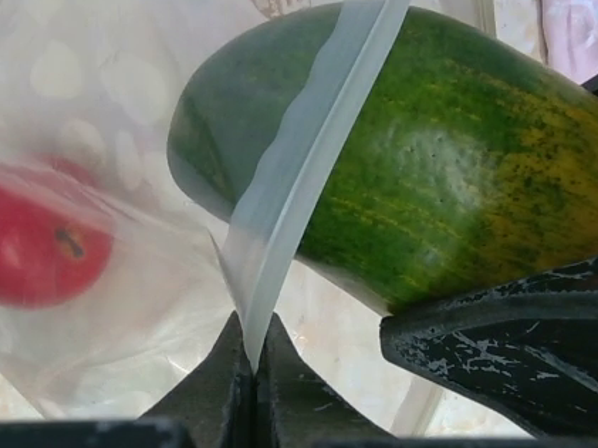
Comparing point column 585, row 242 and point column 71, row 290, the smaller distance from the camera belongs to point column 585, row 242.
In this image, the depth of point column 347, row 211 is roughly 0.108 meters.
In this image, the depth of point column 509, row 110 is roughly 0.104 meters.
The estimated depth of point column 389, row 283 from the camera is 0.113 meters.
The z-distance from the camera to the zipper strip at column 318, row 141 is 0.104 meters.
